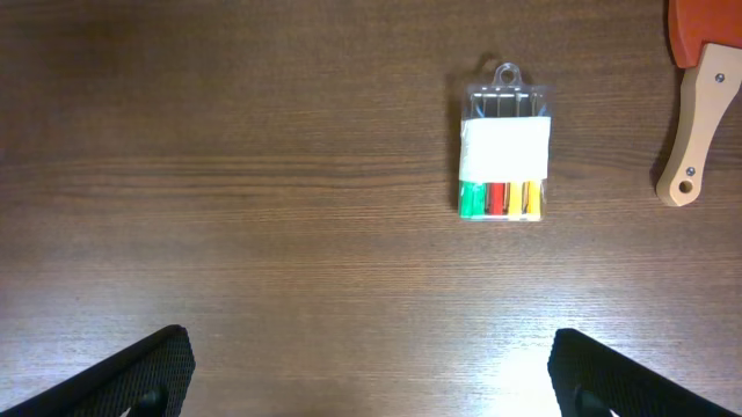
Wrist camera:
Q1. Estimate the distance from the fingertips to the wooden handle. (in cm) Roughly is fine. Write numbers in words.
A1. thirty-seven centimetres

